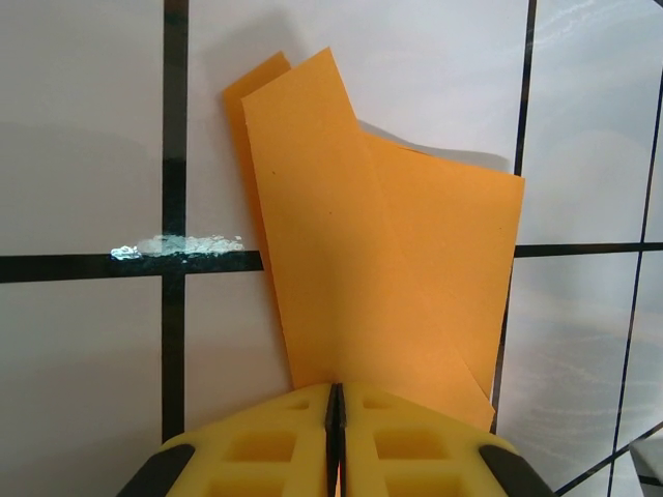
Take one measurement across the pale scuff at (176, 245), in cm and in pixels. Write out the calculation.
Physical span: about 2.1 cm
Opposite edges: (115, 248), (241, 242)
Span in the image = sqrt((241 - 115)^2 + (248 - 242)^2) = 126 px
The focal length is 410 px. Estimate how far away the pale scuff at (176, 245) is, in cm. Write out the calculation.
Depth = focal length * physical span / span in the image = 410 * 2.1 / 126 = 6.8 cm
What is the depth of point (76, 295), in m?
0.064
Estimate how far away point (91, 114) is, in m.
0.062
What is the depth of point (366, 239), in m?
0.089
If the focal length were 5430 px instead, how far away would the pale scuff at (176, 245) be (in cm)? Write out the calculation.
Depth = focal length * physical span / span in the image = 5430 * 2.1 / 126 = 90.5 cm
